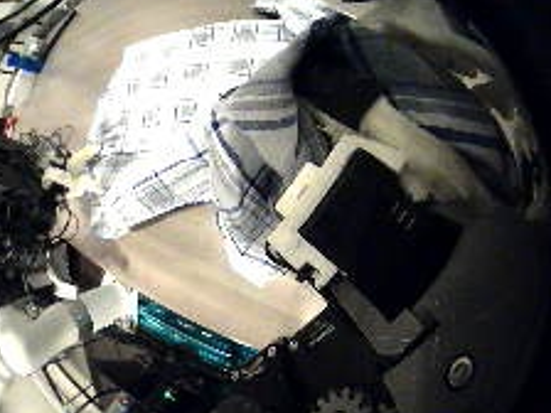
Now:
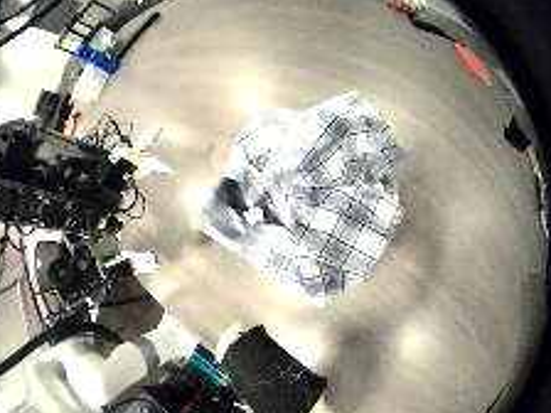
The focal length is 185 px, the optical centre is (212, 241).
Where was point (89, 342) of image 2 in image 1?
[19, 307]
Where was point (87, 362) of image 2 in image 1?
[11, 322]
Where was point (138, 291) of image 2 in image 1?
hidden
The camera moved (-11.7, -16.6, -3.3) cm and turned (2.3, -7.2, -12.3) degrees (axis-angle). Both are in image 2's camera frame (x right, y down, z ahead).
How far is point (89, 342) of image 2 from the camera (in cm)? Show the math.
Match in image 1: (19, 307)
Lens distortion: too large to triangulate
Depth by eye ≈ 34.2 cm
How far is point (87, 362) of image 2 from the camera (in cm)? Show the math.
Match in image 1: (11, 322)
Lens distortion: too large to triangulate
Depth by eye ≈ 28.7 cm
